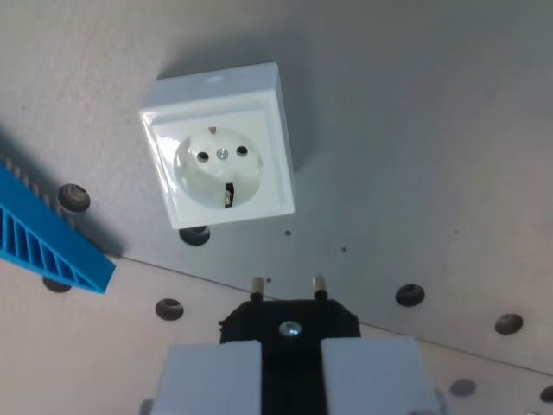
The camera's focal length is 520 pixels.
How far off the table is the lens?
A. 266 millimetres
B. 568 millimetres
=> A.
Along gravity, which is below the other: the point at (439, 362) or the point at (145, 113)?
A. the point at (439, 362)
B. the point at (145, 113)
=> A.
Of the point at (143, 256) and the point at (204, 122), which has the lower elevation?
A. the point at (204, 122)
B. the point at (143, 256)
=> B.
